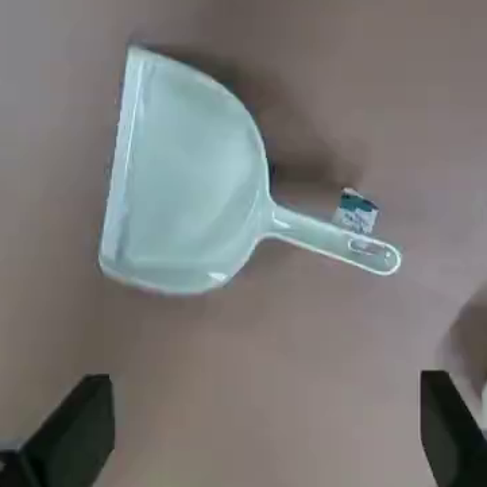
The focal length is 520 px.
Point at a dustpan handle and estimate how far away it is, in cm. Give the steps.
Location: (305, 231)
Edges: (271, 219), (398, 264)
Apparent size = √((398 - 271)² + (264 - 219)²) = 135 px
Actual size ≈ 14.0 cm
Depth = focal length × actual size / apparent size = 520 × 14.0 / 135 = 53.9 cm
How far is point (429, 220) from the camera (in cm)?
52.9
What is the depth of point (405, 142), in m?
0.508
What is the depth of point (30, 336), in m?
0.588
